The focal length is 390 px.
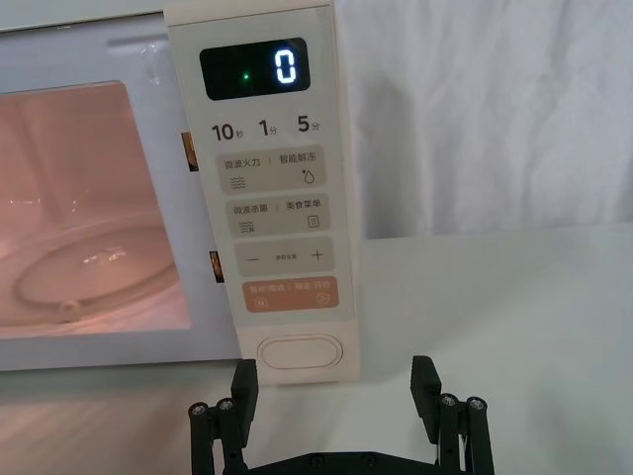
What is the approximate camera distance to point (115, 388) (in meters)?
0.308

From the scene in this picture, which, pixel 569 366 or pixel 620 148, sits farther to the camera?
pixel 620 148

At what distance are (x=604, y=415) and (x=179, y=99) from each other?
31.9 centimetres

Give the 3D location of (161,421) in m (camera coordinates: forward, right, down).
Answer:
(0.275, -0.110, 0.129)

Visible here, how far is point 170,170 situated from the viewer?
0.215m

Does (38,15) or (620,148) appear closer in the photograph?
(38,15)

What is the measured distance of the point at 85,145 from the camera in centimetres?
50.9

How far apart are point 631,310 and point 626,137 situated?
0.307 metres

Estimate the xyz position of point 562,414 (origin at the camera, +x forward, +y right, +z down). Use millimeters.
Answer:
(251, 161, 114)

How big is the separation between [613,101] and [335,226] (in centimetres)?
49.9

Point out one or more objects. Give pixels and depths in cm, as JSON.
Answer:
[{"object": "button", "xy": [299, 353], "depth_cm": 26.5}]

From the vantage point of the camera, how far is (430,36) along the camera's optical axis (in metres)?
0.484

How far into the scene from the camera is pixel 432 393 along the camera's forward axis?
154 mm

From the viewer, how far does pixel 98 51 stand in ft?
0.625

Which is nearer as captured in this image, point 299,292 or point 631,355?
point 299,292

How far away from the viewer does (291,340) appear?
260 millimetres

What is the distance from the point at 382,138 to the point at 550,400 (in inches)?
14.85

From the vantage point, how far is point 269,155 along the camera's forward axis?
208mm
